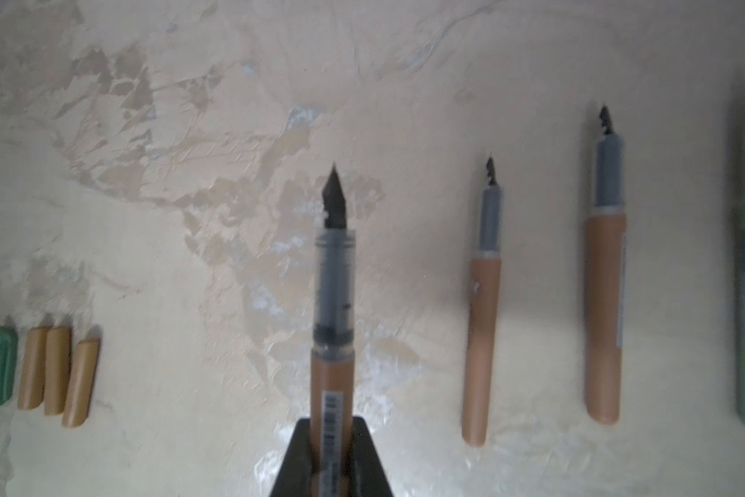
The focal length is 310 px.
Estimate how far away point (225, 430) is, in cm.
18.6
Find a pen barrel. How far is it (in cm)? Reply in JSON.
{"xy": [485, 267], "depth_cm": 13.7}
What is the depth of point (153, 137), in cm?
20.7
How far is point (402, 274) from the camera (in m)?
0.157
